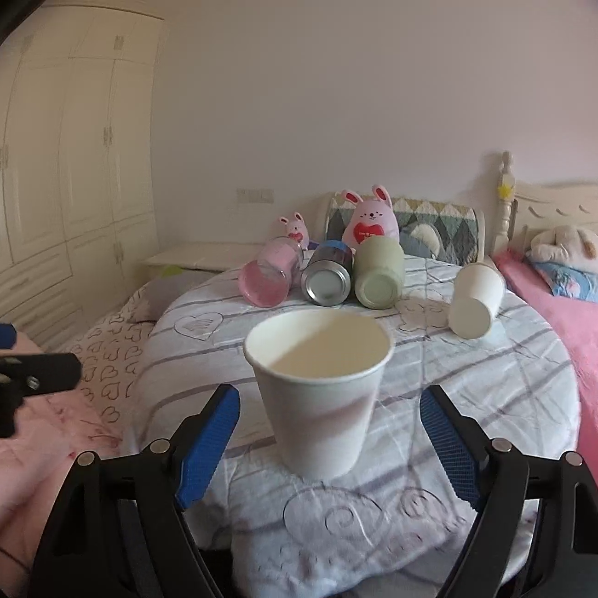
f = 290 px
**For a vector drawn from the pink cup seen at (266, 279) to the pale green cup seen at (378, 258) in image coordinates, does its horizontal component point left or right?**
right

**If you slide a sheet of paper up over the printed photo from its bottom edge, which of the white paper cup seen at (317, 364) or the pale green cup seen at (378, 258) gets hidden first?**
the white paper cup

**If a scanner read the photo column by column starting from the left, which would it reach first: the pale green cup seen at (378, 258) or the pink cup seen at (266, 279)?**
the pink cup

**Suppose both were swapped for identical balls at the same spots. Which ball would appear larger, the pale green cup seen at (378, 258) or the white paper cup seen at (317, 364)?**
the white paper cup

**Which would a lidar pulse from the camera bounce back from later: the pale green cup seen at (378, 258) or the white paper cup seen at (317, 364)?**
the pale green cup

